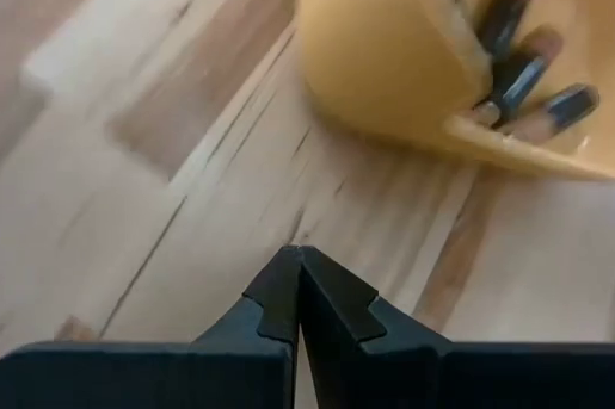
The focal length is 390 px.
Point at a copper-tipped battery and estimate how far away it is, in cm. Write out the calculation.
Location: (572, 104)
Edge pixels: (544, 104), (559, 131)
Apparent size = √((559 - 544)² + (131 - 104)²) = 31 px
Real size ≈ 1.1 cm
Depth = focal length · real size / apparent size = 390 · 1.1 / 31 = 13.8 cm
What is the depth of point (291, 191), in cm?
11.6
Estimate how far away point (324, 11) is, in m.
0.088
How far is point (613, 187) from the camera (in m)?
0.178
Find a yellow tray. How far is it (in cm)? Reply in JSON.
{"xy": [395, 63], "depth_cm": 7.8}
